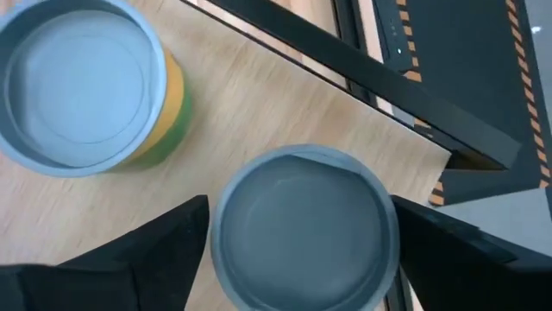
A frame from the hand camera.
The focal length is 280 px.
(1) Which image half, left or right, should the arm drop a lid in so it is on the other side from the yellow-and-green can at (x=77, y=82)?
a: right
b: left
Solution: a
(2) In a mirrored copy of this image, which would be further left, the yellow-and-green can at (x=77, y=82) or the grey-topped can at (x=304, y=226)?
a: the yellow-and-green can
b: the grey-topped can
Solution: b
